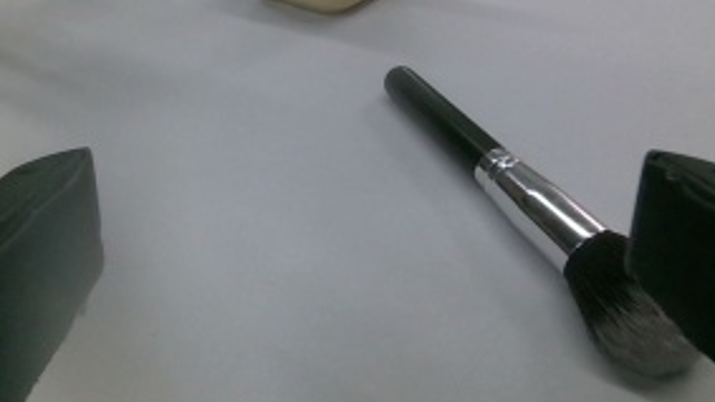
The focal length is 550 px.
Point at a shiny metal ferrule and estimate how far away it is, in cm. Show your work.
Position in the image: (552, 221)
Opposite edges: (514, 223), (551, 186)
Apparent span = sqrt((551 - 514)^2 + (223 - 186)^2) = 52 px
Actual span: about 1.8 cm
Distance = focal length * actual span / apparent span = 550 * 1.8 / 52 = 19.0 cm
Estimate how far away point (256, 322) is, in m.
0.18
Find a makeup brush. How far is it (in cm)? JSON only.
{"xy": [637, 340], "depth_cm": 14.7}
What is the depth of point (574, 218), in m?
0.17
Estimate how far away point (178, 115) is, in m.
0.27
